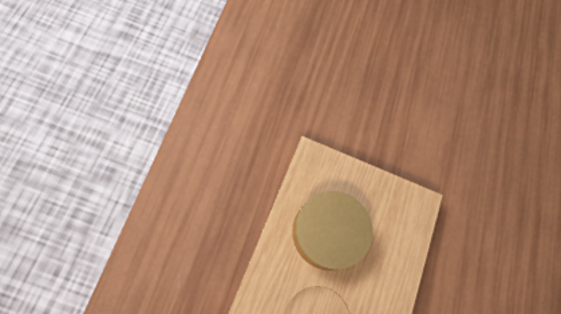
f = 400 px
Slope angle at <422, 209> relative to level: 0°
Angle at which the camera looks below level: 70°
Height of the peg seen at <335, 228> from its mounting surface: 18 millimeters
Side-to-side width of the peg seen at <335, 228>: 52 millimeters
